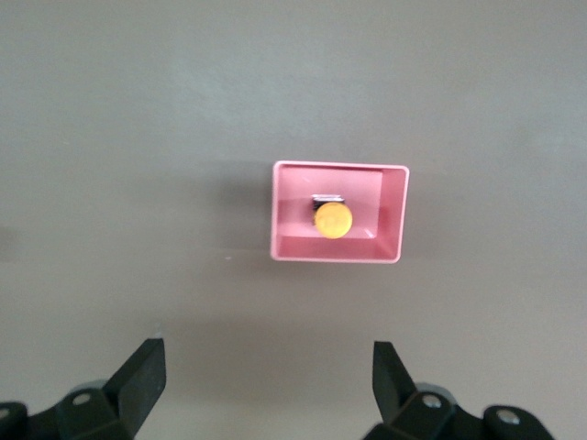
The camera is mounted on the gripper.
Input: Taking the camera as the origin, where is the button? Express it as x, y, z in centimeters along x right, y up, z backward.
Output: [3.8, 0.2, -37.6]
